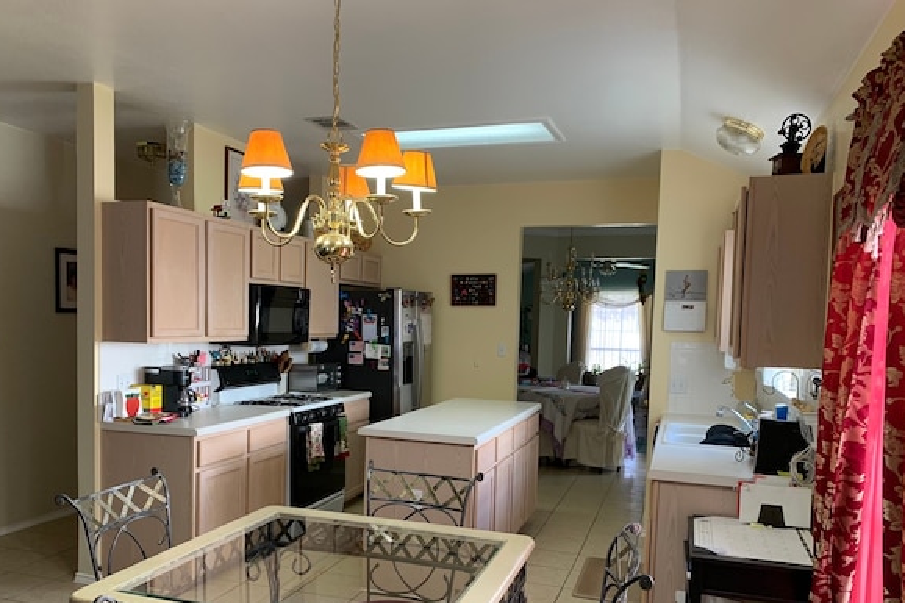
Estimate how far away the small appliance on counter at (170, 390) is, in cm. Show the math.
Edges: (143, 381), (192, 381)
True size ≈ 27.8 cm
Apparent size = 192 − 143 = 49 px
Focal length ≈ 750 px
Depth = focal length × true size ÷ apparent size = 750 × 27.8 ÷ 49 = 425.5 cm
